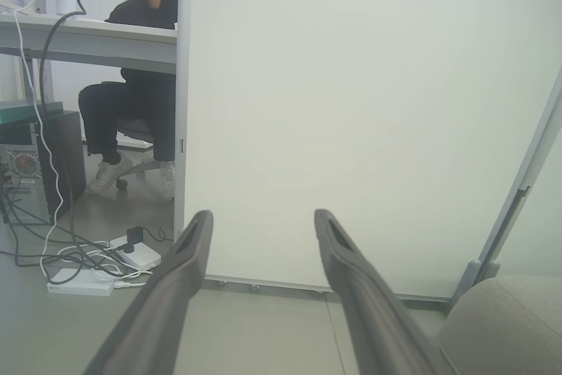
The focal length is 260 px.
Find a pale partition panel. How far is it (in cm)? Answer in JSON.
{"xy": [350, 130], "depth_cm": 67.0}
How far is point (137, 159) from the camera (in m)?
1.752
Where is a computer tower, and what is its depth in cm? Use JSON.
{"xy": [28, 166], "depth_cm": 101.1}
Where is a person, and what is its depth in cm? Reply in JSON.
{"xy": [132, 104], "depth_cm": 130.5}
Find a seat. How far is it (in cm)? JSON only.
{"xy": [518, 322], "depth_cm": 45.8}
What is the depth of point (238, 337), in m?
0.723
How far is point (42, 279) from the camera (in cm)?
81.0
